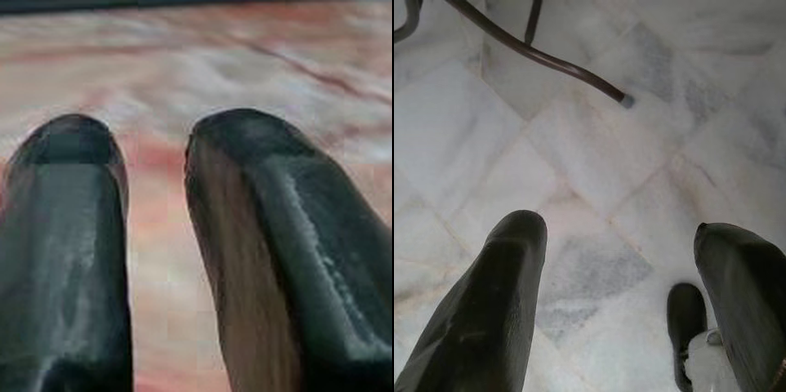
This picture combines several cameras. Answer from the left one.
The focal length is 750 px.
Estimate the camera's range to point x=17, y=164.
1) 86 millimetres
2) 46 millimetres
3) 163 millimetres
1
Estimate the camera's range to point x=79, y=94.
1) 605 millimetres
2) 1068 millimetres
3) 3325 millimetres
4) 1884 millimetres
1
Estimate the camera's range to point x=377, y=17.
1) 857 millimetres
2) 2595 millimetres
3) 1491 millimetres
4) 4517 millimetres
1
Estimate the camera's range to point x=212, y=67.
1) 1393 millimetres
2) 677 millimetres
2
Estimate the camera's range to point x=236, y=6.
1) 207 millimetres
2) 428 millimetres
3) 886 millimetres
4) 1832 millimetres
3
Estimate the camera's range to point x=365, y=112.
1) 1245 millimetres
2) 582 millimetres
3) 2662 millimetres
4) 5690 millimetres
2
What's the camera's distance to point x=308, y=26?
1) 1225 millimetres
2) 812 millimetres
2
